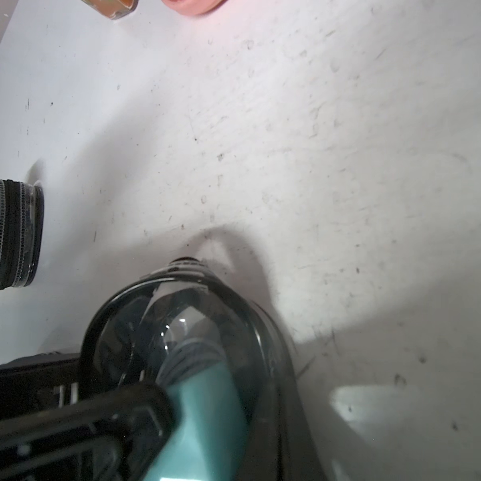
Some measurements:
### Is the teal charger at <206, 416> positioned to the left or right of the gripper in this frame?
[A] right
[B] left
B

